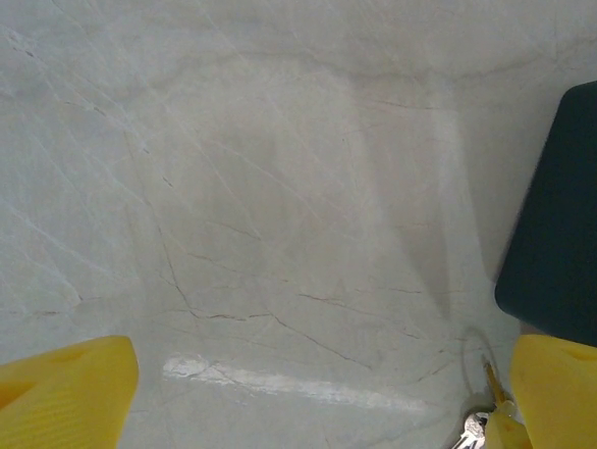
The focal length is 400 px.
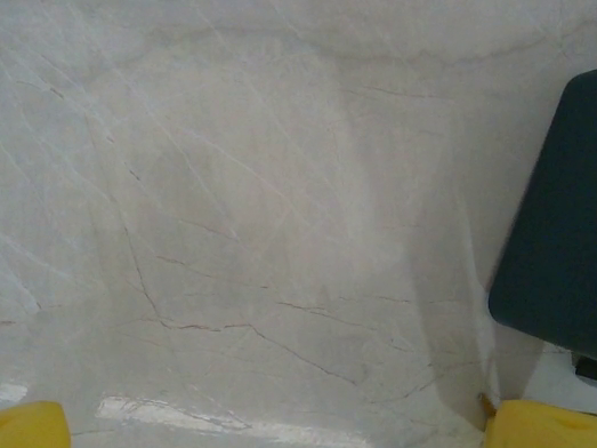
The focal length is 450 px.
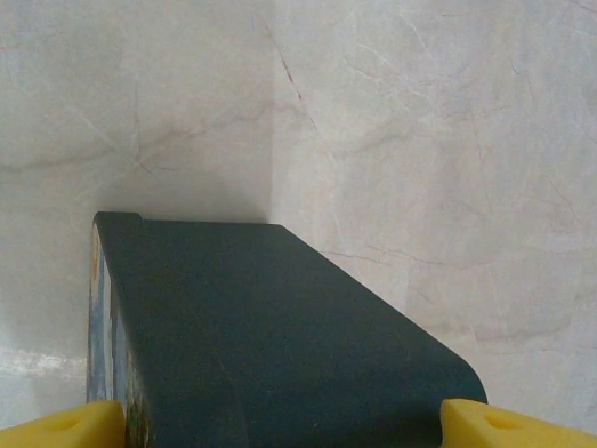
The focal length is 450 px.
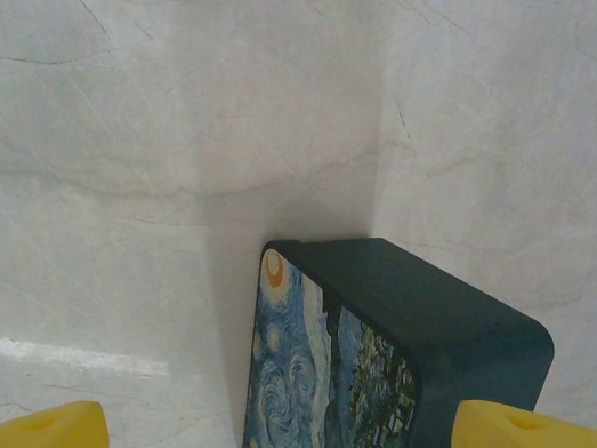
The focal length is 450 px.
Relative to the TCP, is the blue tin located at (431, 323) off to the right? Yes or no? yes
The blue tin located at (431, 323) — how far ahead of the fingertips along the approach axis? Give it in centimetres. 7.3
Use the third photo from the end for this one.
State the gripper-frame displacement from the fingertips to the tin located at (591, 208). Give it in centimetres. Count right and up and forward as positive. (12.2, 1.3, 9.5)
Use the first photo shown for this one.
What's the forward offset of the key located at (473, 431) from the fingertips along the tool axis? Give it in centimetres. 7.2
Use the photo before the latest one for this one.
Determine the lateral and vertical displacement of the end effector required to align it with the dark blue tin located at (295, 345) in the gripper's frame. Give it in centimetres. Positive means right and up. (0.3, 1.0)
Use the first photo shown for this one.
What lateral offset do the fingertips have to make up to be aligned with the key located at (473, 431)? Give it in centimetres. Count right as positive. 8.3
